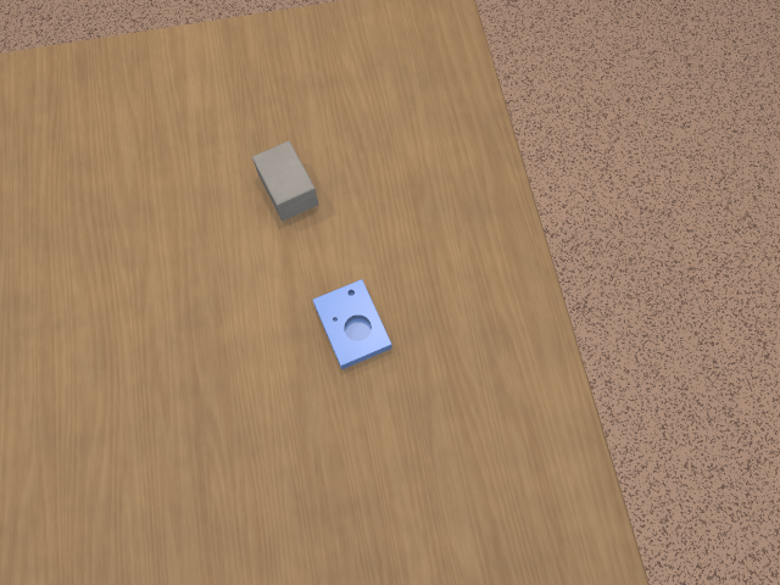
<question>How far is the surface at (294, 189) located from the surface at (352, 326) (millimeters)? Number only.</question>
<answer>169</answer>
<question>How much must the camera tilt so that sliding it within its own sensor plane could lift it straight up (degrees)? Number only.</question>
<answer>70</answer>
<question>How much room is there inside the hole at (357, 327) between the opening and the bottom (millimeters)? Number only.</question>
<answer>13</answer>
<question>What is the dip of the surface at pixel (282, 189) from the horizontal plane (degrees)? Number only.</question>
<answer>0</answer>
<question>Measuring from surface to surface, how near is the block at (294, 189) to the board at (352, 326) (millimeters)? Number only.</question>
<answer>111</answer>
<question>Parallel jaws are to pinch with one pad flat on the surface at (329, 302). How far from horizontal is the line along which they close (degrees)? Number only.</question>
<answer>90</answer>
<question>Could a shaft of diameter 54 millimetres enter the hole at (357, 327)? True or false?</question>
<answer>false</answer>
